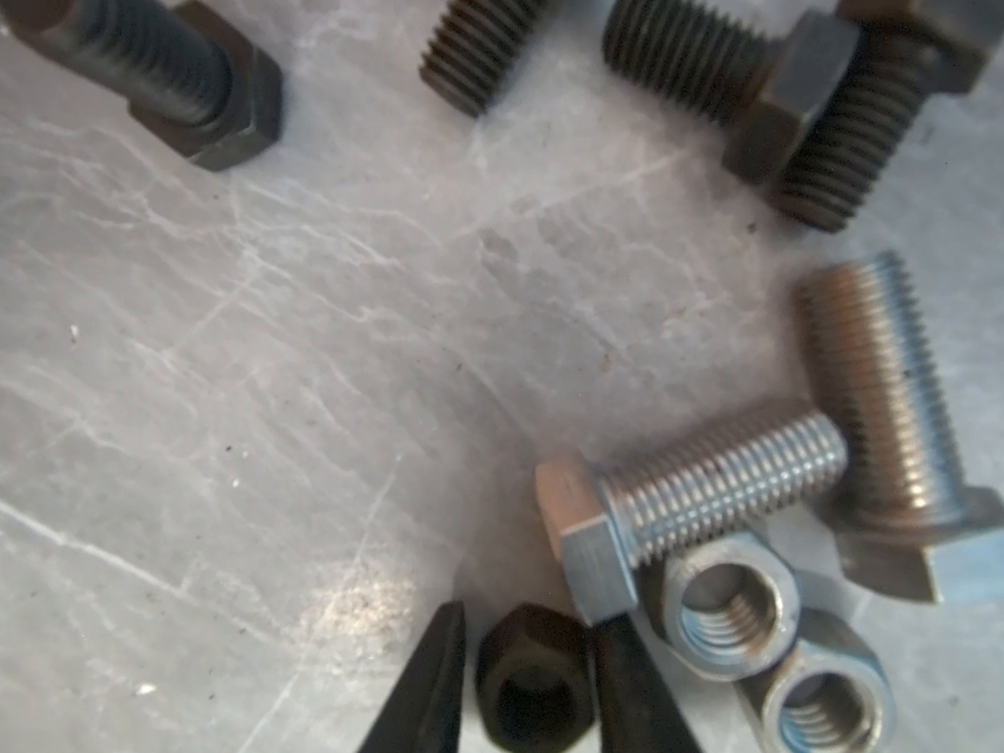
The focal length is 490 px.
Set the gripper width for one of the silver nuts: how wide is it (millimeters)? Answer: Best guess: 25 millimeters.
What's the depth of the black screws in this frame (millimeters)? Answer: Its depth is about 66 millimeters.
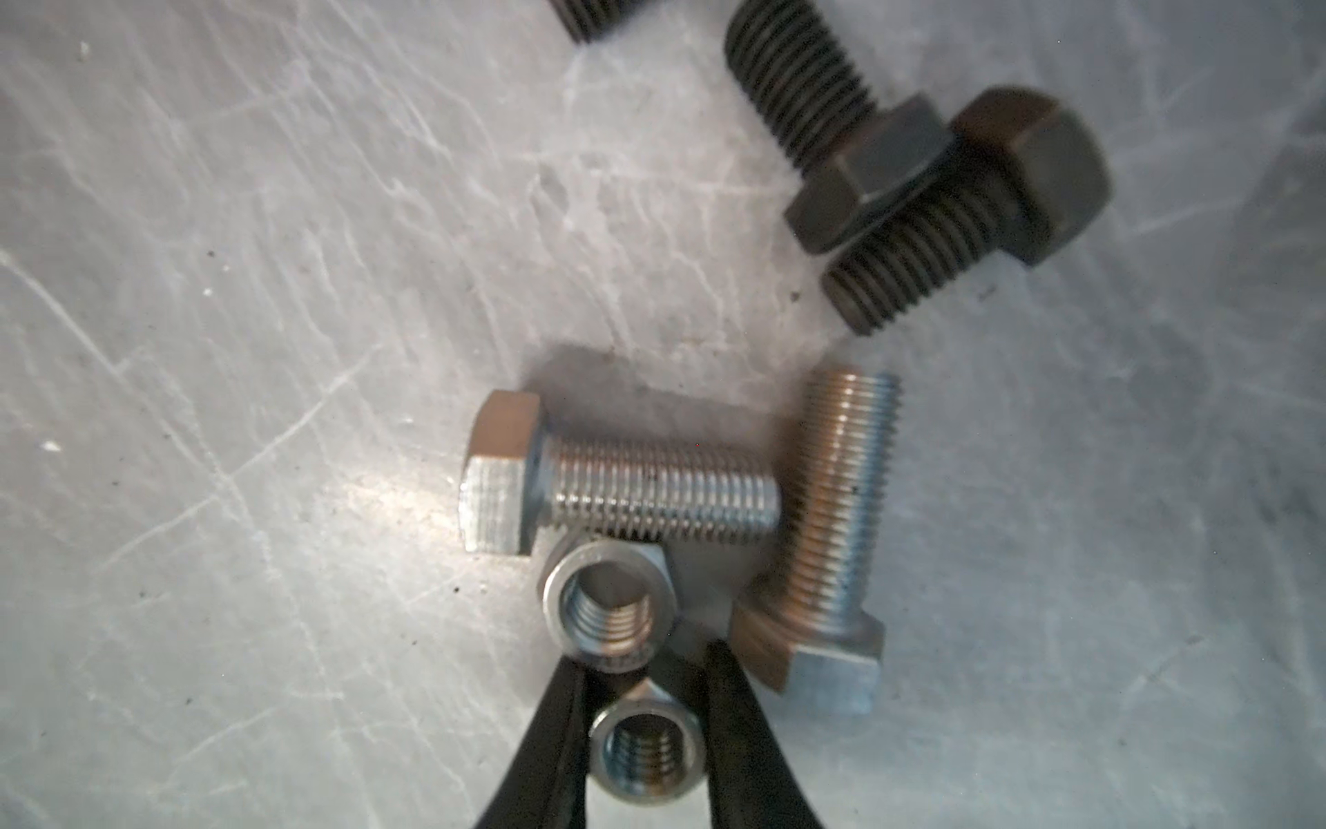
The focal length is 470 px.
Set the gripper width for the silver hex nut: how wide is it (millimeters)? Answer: Best guess: 22 millimeters.
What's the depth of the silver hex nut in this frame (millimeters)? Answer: Its depth is about 91 millimeters.
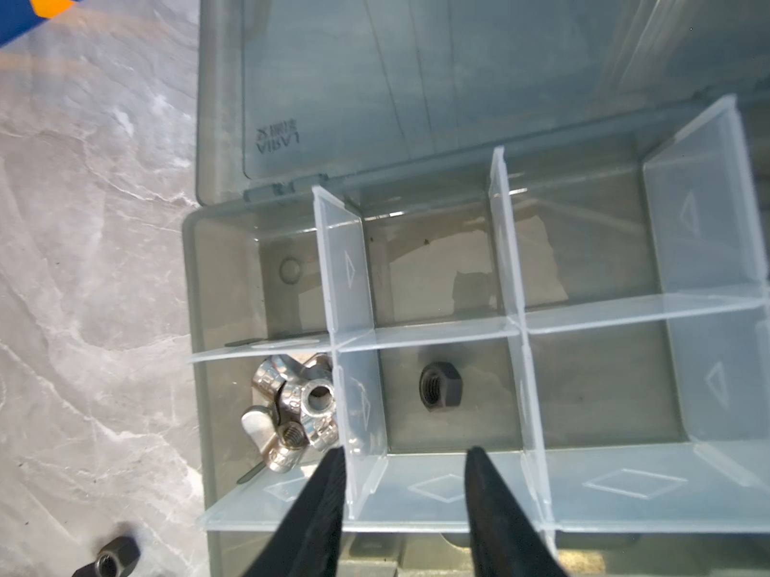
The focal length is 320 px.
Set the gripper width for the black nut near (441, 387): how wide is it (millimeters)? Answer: Best guess: 24 millimeters.
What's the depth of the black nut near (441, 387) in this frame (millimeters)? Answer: Its depth is about 167 millimeters.
